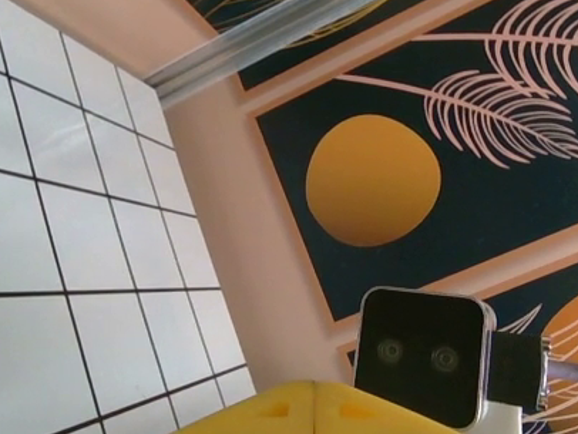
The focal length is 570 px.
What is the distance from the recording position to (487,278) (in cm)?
68.7

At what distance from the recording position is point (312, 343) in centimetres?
73.6

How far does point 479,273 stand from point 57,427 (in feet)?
1.645

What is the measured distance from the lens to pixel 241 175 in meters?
0.799

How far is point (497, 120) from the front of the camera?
2.305ft

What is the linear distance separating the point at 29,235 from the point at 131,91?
1.088 feet

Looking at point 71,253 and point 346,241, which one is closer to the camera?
point 71,253

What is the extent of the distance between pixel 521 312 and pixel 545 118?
0.241 meters

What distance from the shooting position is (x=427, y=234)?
71.5 cm

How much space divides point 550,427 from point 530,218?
0.246m

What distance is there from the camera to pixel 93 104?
611 millimetres

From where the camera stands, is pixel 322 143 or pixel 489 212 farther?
pixel 322 143

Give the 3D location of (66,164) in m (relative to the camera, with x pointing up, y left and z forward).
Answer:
(0.049, 0.204, 0.521)

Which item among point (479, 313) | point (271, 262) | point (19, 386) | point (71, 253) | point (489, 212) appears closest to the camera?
point (479, 313)

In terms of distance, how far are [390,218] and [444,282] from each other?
106mm

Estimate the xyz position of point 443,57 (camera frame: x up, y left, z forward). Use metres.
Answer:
(0.210, -0.204, 0.731)

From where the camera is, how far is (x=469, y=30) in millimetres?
724

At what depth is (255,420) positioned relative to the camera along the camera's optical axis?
0.077 m

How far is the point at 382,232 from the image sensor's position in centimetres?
73.3

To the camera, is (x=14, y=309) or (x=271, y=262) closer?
(x=14, y=309)

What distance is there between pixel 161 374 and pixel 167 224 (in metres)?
0.192

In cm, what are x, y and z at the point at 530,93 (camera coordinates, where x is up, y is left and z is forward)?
(15.6, -30.4, 69.3)

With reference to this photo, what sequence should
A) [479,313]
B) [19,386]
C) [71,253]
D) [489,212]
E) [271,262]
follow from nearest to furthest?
1. [479,313]
2. [19,386]
3. [71,253]
4. [489,212]
5. [271,262]
